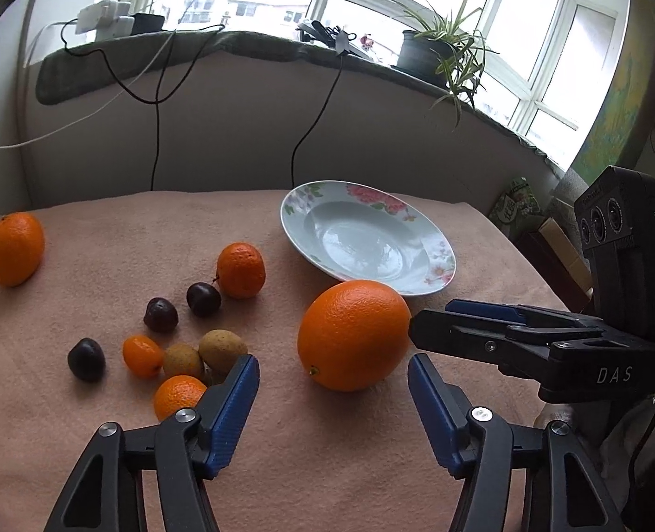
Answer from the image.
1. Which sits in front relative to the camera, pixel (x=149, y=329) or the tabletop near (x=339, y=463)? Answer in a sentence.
That would be the tabletop near (x=339, y=463).
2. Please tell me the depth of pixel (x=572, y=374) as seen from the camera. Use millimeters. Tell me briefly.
About 63 millimeters from the camera.
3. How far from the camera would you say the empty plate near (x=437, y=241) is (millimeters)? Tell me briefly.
297 millimeters from the camera.
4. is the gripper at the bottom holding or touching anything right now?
No, its jaws are open with nothing gripped between them.
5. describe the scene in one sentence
Black gripper jaws with blue pads reach over a pinkish cloth-covered surface holding scattered fruit and a floral-rimmed plate, with a windowsill and potted plant behind.
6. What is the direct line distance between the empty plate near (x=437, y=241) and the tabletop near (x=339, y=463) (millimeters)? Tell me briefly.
Just about 244 millimeters.
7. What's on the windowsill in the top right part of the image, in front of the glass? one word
plant
